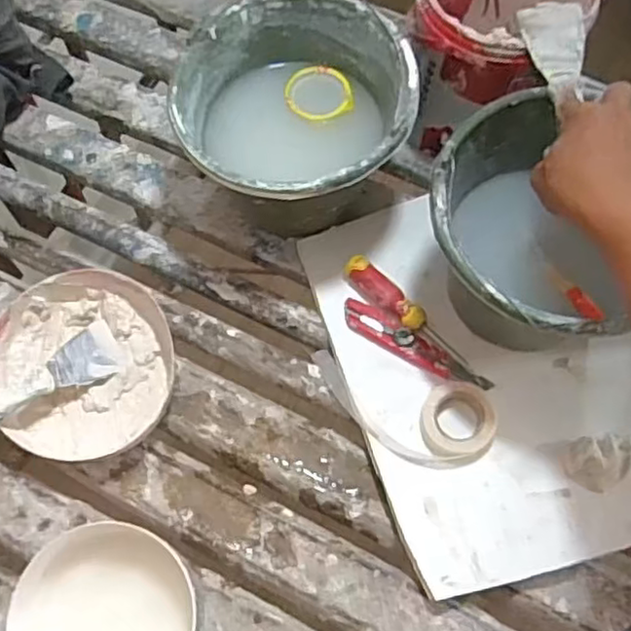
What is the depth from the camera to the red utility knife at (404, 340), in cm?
73.2
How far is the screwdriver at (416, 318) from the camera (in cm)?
73.3
